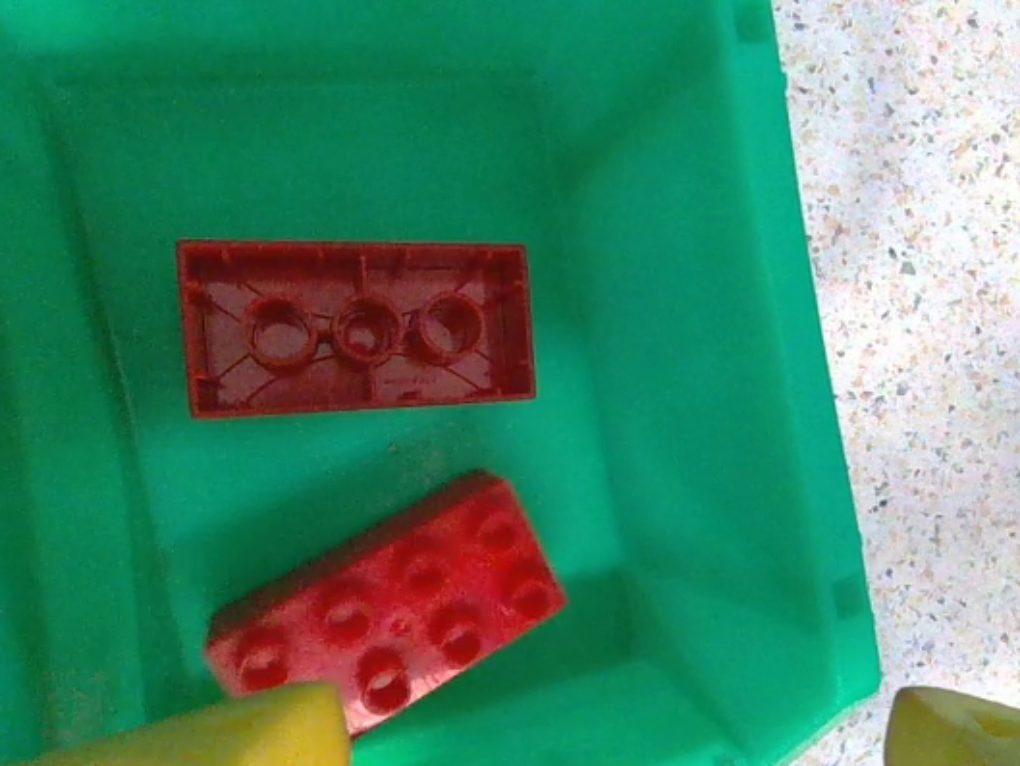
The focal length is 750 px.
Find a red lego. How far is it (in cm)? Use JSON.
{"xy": [297, 327], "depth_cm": 14.1}
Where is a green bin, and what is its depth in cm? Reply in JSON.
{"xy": [596, 128], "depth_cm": 15.1}
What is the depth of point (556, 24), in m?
0.14
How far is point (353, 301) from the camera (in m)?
0.14
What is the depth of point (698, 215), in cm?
12.5
